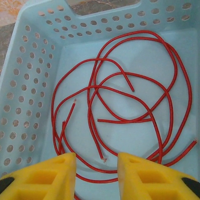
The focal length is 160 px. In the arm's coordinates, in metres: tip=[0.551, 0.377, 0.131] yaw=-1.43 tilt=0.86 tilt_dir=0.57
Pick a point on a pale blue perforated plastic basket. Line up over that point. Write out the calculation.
Pale blue perforated plastic basket: pixel (24, 83)
Where the gripper would land: (136, 155)
Gap right in the image ≈ -0.120 m
Gap up in the image ≈ 0.086 m
Image right, in the arm's axes = (cos(yaw), sin(yaw)) = (cos(-1.43), sin(-1.43)) = (0.140, -0.990)
Image up, in the arm's axes = (-sin(yaw), cos(yaw)) = (0.990, 0.140)
Move = gap right × image right + gap up × image up = -0.120 × (0.140, -0.990) + 0.086 × (0.990, 0.140) = (0.068, 0.131) m
Goal = tip + move = (0.551, 0.377) + (0.068, 0.131) = (0.619, 0.508) m
Length of the move = √(0.068² + 0.131²) = 0.148 m
Lined up to begin with (within 0.02 m)? 0.148 ≥ 0.02, so no
